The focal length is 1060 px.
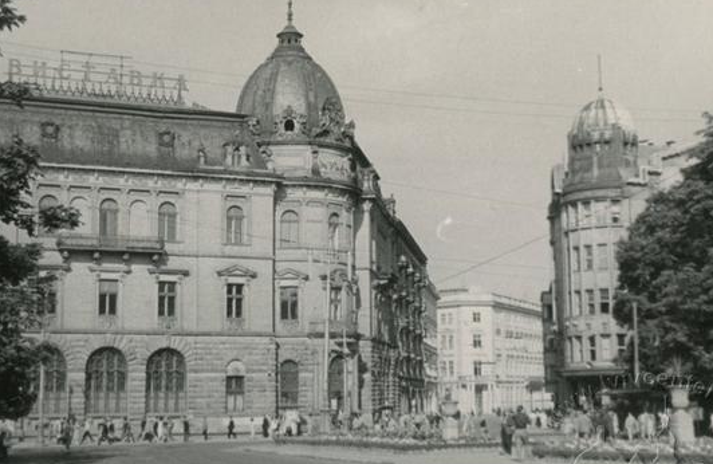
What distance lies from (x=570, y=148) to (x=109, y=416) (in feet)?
119

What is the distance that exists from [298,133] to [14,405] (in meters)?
34.3

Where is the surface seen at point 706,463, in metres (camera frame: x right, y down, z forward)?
(8.19, 5.41, 25.01)

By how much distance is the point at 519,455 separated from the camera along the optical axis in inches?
1218

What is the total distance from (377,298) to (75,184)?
21440mm

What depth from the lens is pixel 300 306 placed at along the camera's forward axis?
2416 inches

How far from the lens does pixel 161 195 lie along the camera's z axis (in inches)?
2320

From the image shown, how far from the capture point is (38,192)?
56.2 meters

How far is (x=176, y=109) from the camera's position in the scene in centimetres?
6069

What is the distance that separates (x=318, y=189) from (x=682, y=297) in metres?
26.6

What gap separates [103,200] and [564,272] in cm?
3146

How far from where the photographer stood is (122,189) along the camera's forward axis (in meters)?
58.2

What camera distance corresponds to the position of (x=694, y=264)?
138 ft

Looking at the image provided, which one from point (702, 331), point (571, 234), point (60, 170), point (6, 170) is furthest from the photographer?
point (571, 234)

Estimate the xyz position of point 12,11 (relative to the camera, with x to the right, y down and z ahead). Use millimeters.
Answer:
(-6031, -3870, 18401)

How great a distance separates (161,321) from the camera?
58611 mm

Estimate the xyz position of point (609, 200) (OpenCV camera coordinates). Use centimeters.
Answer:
(1650, -205, 6993)

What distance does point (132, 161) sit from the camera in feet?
193

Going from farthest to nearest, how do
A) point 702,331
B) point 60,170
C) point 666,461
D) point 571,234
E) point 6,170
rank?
point 571,234 > point 60,170 > point 702,331 > point 666,461 > point 6,170

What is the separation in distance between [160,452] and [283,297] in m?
21.8

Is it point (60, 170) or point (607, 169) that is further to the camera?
point (607, 169)

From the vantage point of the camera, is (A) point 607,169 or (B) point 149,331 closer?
(B) point 149,331

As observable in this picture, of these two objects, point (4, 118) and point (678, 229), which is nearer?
point (678, 229)
